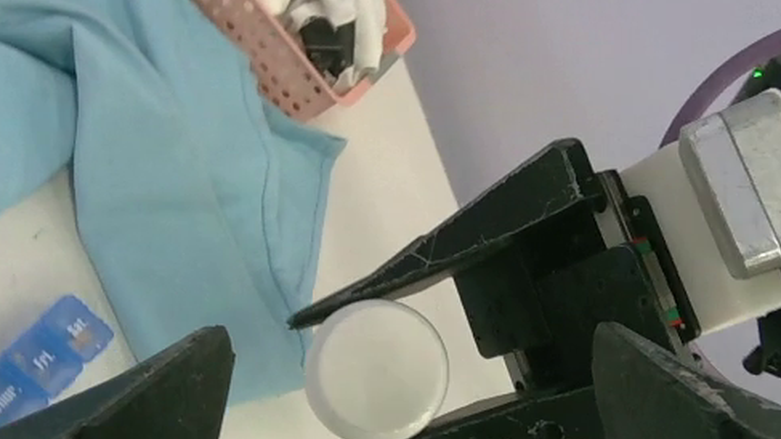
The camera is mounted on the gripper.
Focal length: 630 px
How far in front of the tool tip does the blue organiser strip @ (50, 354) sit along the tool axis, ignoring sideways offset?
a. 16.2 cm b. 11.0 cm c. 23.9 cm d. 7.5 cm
b.
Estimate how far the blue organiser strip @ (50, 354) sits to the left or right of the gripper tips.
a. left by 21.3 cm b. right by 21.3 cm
a.
